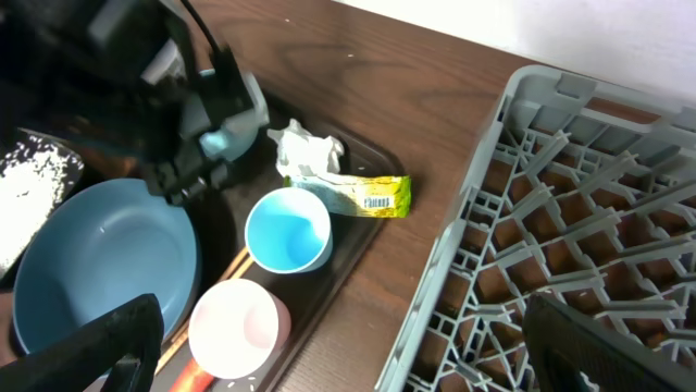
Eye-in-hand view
**Assuming x increases rightward, does the large blue dish near <112, 250> have a smaller x-coordinate than the image's centre pixel?
1. yes
2. no**
1. yes

**On a round trip from its current spot to the tissue and back, does the gripper's outbound leg head left in the camera view?
1. no
2. yes**
2. yes

